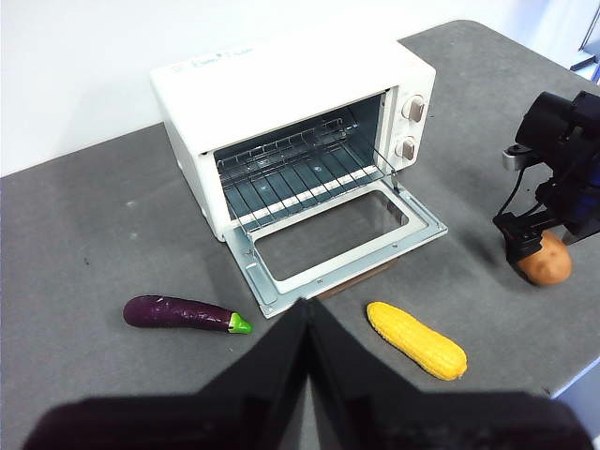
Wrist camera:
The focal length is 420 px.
Which way, and how far, should the hand shift sideways to be centered on the yellow corn cob at (x=415, y=340)?
Answer: 13.0cm to the right
Vertical misalignment, gripper frame, to the yellow corn cob at (x=415, y=340): how much and which way?
Answer: 24.0cm down
